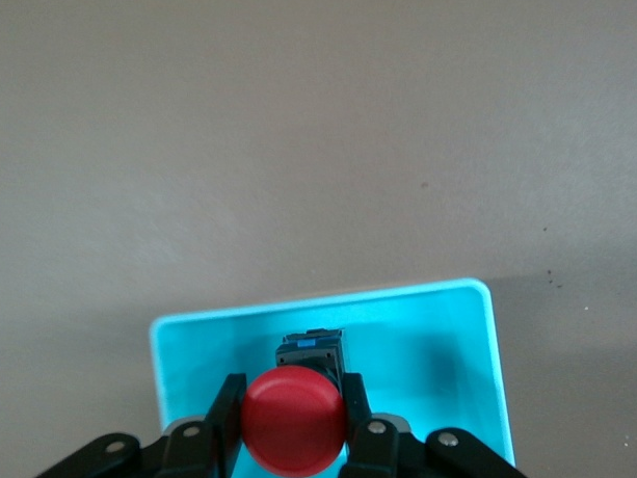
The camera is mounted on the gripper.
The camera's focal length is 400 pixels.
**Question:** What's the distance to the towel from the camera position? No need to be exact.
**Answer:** No towel visible.

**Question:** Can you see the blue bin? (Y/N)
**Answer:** Y.

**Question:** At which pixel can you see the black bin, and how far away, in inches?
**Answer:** Black bin not found.

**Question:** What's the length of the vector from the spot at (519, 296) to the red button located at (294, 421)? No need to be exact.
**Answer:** 6 inches.

